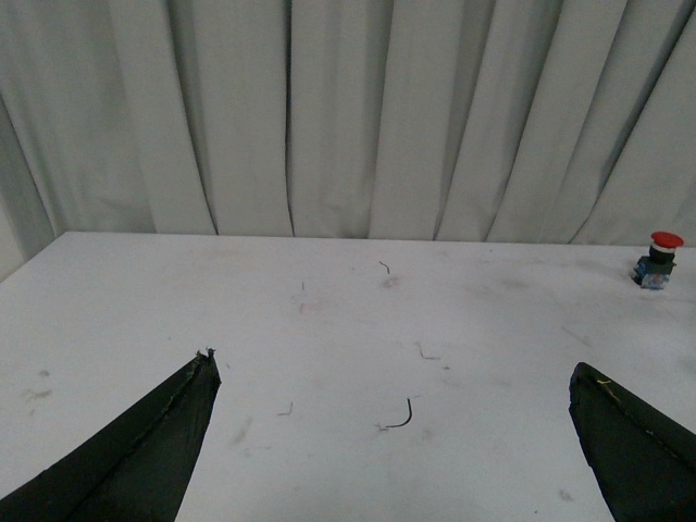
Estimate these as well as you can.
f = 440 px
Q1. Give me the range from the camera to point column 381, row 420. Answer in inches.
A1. 15.7 inches

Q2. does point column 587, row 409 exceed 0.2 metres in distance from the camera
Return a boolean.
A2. False

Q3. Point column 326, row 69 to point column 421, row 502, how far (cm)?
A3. 48.8 centimetres

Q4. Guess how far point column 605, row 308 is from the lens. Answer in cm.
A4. 56.6 centimetres

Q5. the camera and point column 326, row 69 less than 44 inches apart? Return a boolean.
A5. True

